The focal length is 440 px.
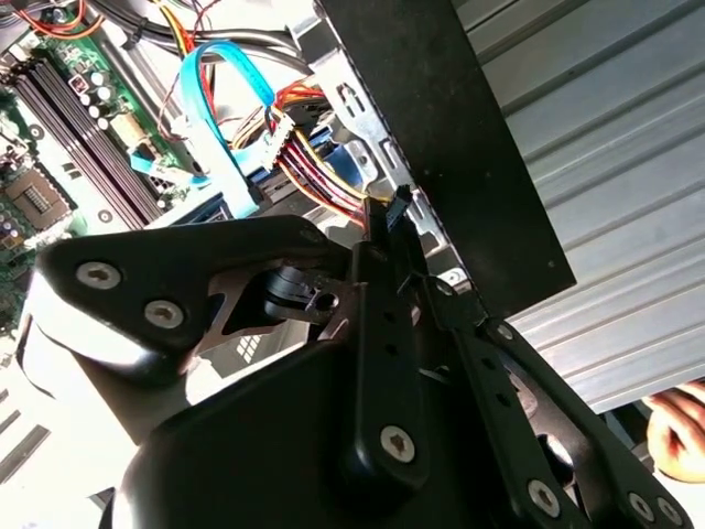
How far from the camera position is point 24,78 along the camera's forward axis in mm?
305

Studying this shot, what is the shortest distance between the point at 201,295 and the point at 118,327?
0.054 feet

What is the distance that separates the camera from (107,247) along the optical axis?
0.081 m

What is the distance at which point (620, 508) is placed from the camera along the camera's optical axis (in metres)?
0.076

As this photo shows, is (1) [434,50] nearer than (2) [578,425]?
No

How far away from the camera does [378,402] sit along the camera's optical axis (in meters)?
0.070

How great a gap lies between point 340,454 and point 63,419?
0.164ft

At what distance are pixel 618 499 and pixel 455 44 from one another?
0.131 meters

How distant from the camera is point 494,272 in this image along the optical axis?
0.173 meters

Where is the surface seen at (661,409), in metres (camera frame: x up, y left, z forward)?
(-0.162, -0.344, 0.477)

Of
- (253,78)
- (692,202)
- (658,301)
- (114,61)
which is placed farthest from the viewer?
(658,301)

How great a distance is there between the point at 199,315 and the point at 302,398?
2.4 cm

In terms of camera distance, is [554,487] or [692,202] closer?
[554,487]

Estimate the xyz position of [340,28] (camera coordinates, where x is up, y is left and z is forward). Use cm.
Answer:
(7.7, 0.3, 14.2)

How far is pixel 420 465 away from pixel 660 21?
35.2 cm

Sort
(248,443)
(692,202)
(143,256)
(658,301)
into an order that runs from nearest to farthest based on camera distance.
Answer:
(248,443), (143,256), (692,202), (658,301)

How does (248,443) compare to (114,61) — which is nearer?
(248,443)

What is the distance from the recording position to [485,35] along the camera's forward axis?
0.297 meters

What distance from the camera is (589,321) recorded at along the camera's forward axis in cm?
38.3

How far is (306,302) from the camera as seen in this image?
0.116m

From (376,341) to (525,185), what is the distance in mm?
105

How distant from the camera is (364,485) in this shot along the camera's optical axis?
0.199 ft

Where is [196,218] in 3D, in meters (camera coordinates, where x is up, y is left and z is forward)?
(0.020, 0.070, 0.198)
